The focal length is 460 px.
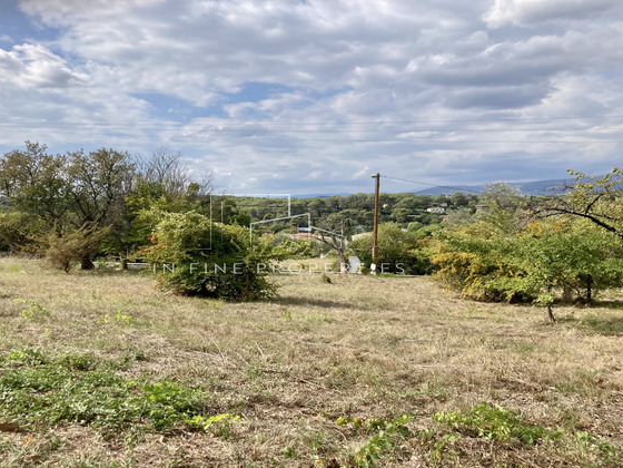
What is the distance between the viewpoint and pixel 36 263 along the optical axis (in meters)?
19.9

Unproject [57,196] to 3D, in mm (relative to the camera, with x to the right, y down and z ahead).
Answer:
(-12531, -1834, 22015)

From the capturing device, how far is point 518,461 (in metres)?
3.46

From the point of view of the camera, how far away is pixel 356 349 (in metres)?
6.97

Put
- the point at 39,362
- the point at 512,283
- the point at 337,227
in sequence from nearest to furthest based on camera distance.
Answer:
1. the point at 39,362
2. the point at 512,283
3. the point at 337,227

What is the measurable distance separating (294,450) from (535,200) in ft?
31.7

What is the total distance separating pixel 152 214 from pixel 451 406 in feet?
37.6

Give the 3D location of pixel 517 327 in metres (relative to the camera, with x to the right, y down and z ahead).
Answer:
(4.51, 2.04, 10.52)

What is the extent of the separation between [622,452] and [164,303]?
31.0 feet

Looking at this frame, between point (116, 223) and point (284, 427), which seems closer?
point (284, 427)

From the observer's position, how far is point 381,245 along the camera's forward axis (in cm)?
3075

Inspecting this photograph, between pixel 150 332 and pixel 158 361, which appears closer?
pixel 158 361

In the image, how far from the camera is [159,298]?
40.1ft

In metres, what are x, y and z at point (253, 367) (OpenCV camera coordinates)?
(-0.70, 1.57, 5.44)

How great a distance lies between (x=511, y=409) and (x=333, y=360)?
2.21m

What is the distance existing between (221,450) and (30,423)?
1476 millimetres

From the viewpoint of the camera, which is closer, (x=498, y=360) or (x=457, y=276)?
(x=498, y=360)

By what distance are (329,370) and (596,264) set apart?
8.24m

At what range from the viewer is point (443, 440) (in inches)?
141

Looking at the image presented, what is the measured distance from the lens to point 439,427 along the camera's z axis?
3906 mm

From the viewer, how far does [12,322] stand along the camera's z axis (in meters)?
6.72

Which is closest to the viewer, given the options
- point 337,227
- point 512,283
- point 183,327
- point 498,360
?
point 498,360

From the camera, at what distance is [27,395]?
3.79m
